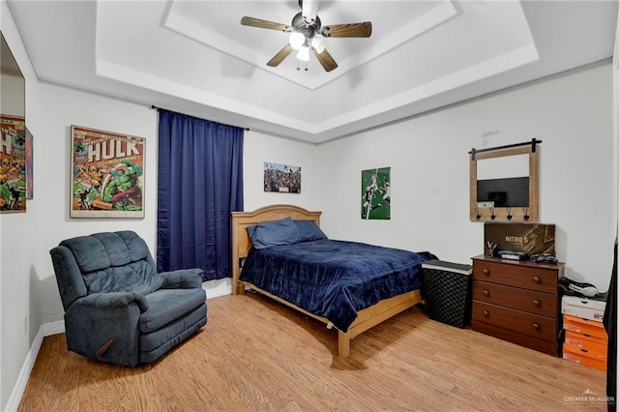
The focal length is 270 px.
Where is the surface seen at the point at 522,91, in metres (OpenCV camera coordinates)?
(2.20, -1.18, 2.76)

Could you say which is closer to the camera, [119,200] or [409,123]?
[119,200]

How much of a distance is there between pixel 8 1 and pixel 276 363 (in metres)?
3.01

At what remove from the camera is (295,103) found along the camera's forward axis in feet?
12.8

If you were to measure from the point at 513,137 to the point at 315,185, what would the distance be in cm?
304

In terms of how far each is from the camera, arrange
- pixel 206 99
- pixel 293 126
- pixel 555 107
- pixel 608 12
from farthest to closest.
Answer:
pixel 293 126 > pixel 206 99 > pixel 555 107 > pixel 608 12

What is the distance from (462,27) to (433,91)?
67 cm

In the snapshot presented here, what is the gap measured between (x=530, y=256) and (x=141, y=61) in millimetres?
4324

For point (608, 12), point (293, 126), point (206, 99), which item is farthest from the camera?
point (293, 126)

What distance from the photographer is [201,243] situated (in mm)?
3555

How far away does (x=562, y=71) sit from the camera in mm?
2504

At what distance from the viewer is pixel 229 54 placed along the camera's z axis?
2854 millimetres

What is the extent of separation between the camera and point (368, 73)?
10.5 ft

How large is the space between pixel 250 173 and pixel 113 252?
2.14 m

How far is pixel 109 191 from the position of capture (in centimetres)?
292

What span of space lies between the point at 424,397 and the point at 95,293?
2608mm

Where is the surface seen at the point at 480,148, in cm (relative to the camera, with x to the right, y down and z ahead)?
(195, -66, 306)

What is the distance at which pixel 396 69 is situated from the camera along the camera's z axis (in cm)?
302

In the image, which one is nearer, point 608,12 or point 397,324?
point 608,12

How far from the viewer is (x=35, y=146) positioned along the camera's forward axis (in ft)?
8.01

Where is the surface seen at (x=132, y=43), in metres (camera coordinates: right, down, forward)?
(-1.67, -1.53, 2.51)

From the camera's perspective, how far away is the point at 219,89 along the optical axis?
3.28 metres

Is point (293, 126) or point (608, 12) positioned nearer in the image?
point (608, 12)
